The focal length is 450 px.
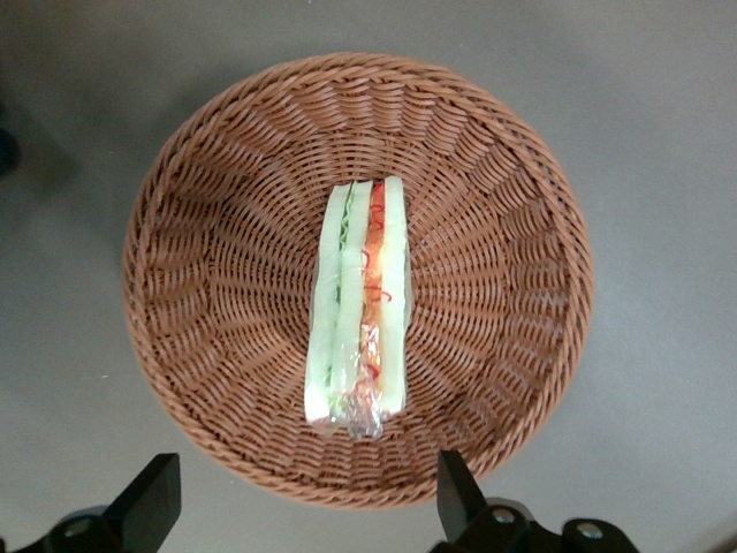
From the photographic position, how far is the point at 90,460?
370 millimetres

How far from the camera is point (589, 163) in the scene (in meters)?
0.31

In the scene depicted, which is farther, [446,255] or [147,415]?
[147,415]

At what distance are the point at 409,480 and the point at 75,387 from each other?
274 millimetres

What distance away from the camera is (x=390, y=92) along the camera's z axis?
10.27 inches

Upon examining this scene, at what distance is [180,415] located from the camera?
0.30 metres

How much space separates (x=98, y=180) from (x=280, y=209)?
13.7cm

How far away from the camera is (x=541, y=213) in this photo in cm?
27.2

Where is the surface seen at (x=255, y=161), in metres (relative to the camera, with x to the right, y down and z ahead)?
(-0.079, -0.081, 0.301)

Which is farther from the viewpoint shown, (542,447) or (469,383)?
(542,447)

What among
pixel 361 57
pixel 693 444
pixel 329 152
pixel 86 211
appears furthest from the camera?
pixel 693 444

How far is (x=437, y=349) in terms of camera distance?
0.33 m

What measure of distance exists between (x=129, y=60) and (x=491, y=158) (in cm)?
25.3

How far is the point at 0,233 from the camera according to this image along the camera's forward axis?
332 mm

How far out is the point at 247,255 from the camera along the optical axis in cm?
31.9

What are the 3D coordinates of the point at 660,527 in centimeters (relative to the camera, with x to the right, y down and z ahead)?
(24.0, 20.4, 37.0)

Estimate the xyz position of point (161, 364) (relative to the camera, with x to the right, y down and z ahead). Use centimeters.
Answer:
(-14.0, 5.5, 29.6)

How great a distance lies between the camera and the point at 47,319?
345 mm

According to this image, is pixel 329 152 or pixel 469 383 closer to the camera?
pixel 329 152

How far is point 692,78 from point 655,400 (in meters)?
0.23

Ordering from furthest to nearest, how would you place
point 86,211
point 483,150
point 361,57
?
point 86,211
point 483,150
point 361,57

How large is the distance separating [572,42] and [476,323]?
0.20 m

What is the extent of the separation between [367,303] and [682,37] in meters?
0.27
